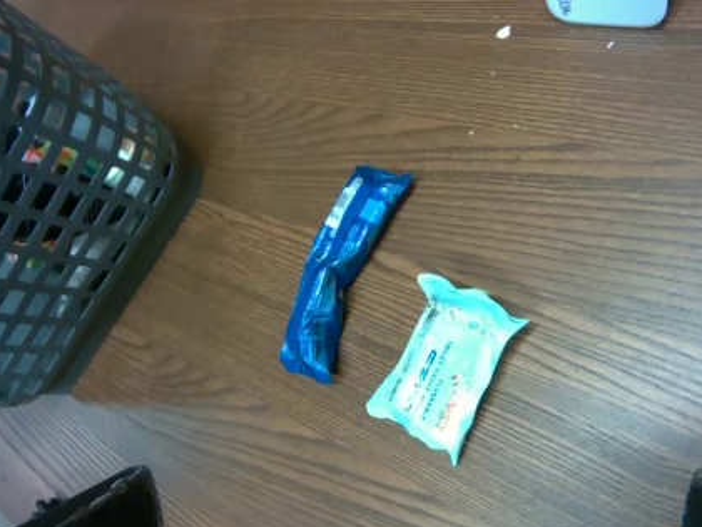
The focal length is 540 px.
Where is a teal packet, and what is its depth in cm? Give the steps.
Location: (428, 395)
Edge pixels: (407, 429), (477, 290)
Apparent size = √((477 - 407)² + (429 - 290)²) = 156 px
Real size ≈ 11.6 cm
Distance = focal length × real size / apparent size = 540 × 11.6 / 156 = 40.2 cm
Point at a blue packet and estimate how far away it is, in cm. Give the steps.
Location: (376, 189)
Edge pixels: (298, 373), (379, 169)
Apparent size = √((379 - 298)² + (373 - 169)²) = 219 px
Real size ≈ 18.6 cm
Distance = focal length × real size / apparent size = 540 × 18.6 / 219 = 45.9 cm
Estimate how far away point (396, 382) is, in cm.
41.7
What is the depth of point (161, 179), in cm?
55.6
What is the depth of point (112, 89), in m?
0.503
